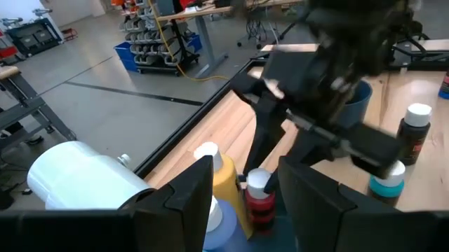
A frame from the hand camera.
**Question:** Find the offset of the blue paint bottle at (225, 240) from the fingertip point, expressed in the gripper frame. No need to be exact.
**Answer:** left 11 mm, down 103 mm and forward 54 mm

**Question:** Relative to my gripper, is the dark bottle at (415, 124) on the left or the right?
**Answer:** right

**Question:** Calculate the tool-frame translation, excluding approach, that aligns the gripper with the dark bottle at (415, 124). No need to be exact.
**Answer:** right 259 mm and down 50 mm

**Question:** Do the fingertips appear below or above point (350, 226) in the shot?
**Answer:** above

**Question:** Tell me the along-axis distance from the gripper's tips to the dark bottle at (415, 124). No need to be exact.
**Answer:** roughly 207 mm

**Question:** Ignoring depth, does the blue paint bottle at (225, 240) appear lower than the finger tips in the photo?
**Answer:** yes

